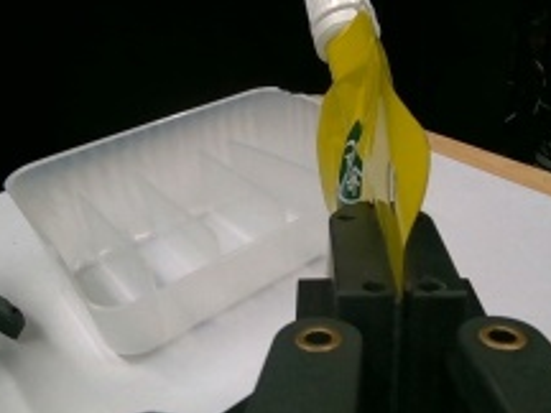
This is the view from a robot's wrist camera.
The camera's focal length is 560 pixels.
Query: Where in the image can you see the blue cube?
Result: I can't find the blue cube in this picture.
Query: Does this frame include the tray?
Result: Yes.
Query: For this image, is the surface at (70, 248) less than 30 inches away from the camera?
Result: Yes.
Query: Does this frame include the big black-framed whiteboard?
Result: No.
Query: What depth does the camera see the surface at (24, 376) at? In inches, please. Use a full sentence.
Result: The camera sees the surface at (24, 376) at a depth of 14.2 inches.
